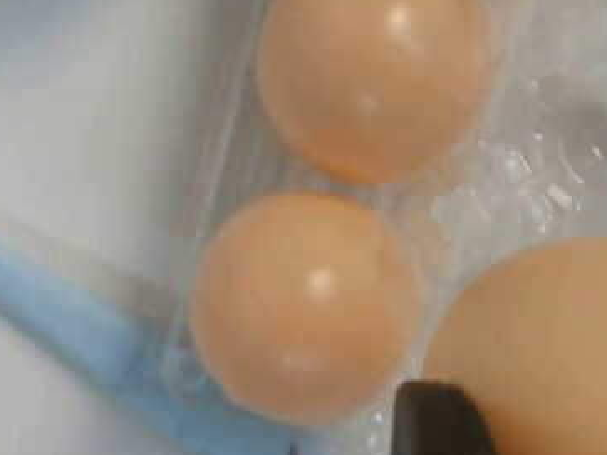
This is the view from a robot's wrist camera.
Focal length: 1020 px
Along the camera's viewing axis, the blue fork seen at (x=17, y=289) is 25.1 centimeters out.
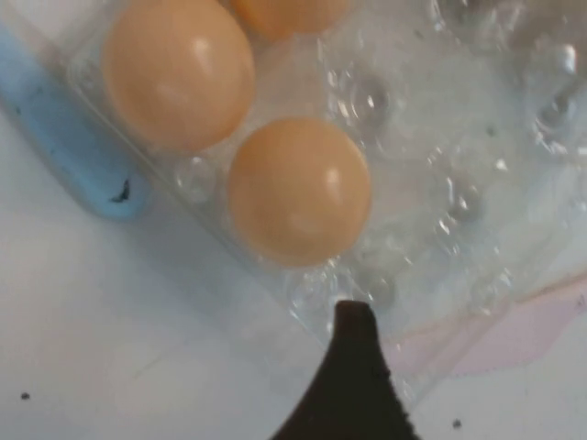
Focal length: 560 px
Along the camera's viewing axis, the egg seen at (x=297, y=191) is 16.1 centimeters out.
